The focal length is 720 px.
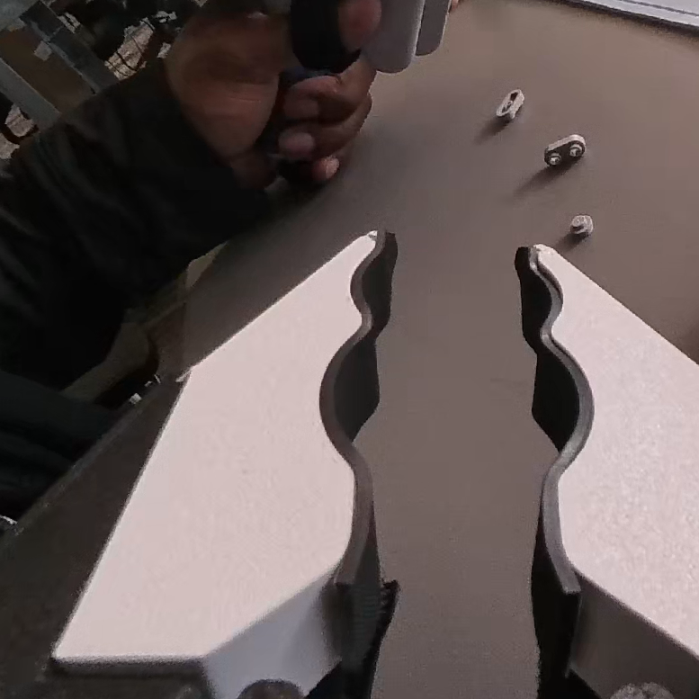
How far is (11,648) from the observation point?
0.231 ft

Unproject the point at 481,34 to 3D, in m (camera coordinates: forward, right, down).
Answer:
(0.359, 0.071, -0.163)

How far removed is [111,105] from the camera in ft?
1.164

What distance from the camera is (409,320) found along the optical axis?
0.860ft

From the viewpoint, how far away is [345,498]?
81mm

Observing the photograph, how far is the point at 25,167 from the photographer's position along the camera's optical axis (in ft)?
1.227

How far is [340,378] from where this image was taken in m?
0.101

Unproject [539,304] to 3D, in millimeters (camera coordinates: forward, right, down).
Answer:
(118, 33, -8)

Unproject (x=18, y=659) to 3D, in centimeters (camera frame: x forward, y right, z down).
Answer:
(7.0, -2.8, 2.7)

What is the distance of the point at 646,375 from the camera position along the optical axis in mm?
94

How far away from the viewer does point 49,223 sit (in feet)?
1.239

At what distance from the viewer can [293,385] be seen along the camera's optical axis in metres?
0.098
